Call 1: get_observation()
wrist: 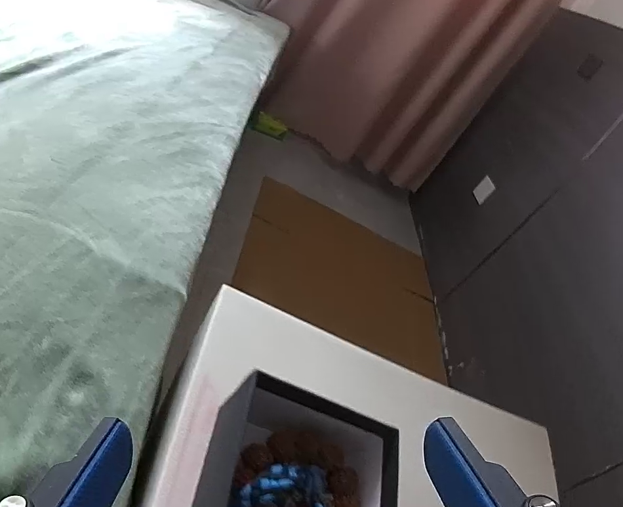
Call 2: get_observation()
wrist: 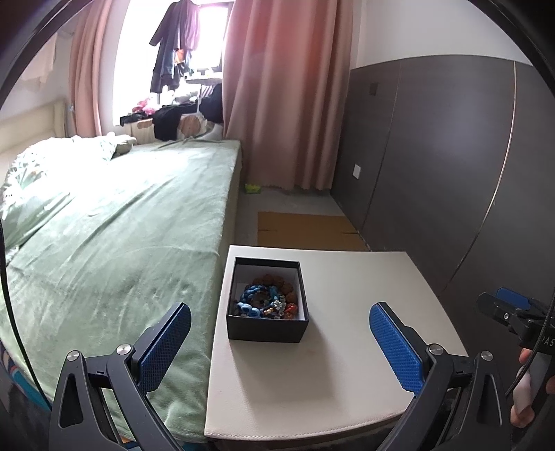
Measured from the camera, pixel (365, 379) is 0.23 m away.
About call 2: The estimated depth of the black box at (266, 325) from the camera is 0.24 m.
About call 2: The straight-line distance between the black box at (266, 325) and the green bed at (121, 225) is 0.47 m.
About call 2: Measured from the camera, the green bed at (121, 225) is 0.45 m away.
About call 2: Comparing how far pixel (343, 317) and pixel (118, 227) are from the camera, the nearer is pixel (343, 317).
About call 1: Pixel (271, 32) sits 1.06 m from the camera.
